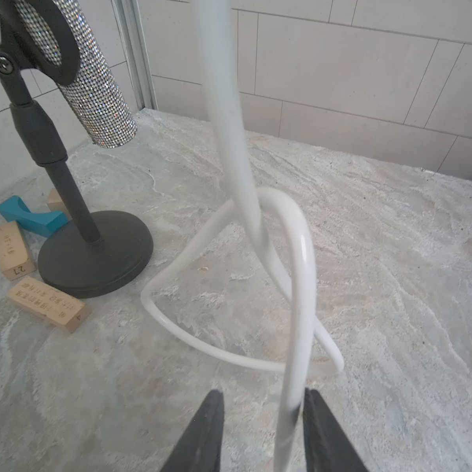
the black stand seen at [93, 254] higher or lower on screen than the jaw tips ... higher
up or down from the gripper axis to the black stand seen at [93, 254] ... down
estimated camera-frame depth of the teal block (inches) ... 11.7
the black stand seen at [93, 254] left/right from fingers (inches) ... left by 7.2
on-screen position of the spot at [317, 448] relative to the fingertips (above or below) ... below
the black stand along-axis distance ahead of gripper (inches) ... 7.3
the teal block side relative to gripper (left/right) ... left
